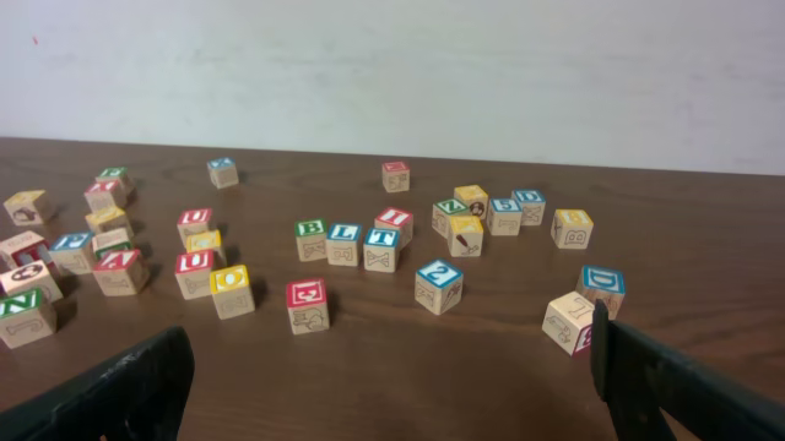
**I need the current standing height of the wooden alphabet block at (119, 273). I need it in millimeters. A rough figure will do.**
approximately 32 mm

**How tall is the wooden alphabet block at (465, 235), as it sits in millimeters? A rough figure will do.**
approximately 32 mm

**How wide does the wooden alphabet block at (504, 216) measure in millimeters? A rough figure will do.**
approximately 36 mm

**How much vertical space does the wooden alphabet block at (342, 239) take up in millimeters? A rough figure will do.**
approximately 31 mm

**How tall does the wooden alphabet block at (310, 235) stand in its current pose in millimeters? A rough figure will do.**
approximately 32 mm

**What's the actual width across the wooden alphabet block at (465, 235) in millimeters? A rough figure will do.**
approximately 34 mm

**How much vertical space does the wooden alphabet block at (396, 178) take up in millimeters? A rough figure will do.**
approximately 30 mm

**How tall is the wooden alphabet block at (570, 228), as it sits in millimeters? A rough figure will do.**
approximately 32 mm

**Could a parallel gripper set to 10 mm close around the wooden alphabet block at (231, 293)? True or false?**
false

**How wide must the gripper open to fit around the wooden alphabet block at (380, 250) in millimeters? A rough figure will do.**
approximately 31 mm

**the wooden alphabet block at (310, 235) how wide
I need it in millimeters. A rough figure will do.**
approximately 28 mm

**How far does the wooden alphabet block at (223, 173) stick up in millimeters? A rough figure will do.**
approximately 32 mm

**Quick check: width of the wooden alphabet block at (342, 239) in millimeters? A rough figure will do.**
approximately 29 mm

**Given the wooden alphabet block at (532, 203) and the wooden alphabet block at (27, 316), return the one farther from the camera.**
the wooden alphabet block at (532, 203)

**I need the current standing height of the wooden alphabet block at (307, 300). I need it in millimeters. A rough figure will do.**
approximately 32 mm

